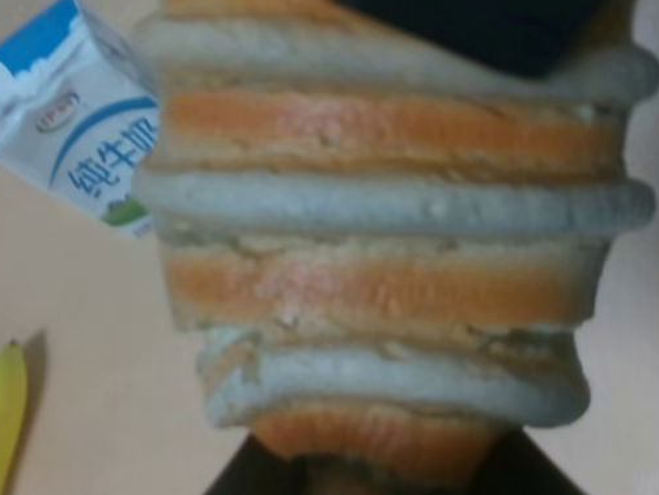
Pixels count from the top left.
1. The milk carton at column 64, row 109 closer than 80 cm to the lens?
yes
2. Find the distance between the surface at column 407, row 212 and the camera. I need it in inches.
Approximately 3.2 in.
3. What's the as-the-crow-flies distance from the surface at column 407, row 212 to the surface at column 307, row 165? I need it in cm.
That's roughly 1.2 cm.
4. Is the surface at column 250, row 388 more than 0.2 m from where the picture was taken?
no
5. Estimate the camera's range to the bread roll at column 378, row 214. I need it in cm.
It's 8.2 cm away.
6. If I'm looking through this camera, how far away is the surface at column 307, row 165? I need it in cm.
Its depth is about 8.5 cm.
